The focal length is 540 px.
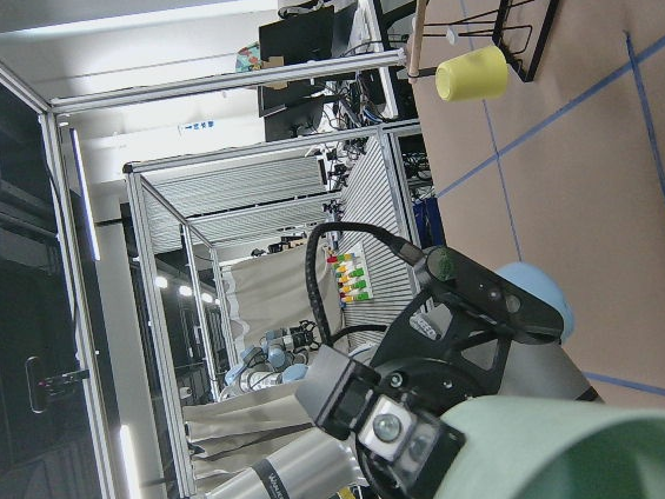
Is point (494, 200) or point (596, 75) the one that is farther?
point (494, 200)

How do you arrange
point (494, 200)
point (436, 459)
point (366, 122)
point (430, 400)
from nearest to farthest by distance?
point (436, 459), point (430, 400), point (494, 200), point (366, 122)

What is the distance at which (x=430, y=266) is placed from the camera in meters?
0.31

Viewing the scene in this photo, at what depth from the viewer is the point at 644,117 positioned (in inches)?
24.64

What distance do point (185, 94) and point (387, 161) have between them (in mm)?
881

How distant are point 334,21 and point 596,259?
1866 mm

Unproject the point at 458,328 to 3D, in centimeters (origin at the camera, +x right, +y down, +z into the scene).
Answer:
(7.4, 4.7, 32.0)

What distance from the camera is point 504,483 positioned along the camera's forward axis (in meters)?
0.15

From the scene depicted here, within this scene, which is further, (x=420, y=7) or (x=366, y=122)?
(x=366, y=122)

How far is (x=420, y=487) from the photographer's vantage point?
0.17 metres

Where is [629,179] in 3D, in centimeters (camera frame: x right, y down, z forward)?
(36.8, -8.7, 67.1)

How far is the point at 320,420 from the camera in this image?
0.715ft

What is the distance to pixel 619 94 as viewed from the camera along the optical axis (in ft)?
2.16

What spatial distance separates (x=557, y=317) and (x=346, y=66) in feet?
3.94

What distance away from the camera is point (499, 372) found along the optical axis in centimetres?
30.8

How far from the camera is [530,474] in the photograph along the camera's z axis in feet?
0.46

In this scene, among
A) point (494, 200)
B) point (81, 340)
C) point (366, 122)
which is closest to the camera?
point (494, 200)

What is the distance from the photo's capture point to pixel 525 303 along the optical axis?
0.32 m

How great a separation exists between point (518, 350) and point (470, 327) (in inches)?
1.59

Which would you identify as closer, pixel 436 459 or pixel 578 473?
pixel 436 459

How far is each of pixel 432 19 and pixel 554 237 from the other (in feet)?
2.00

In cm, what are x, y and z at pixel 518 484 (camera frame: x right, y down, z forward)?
(4.9, 6.1, 14.1)

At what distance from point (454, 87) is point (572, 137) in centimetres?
18.2
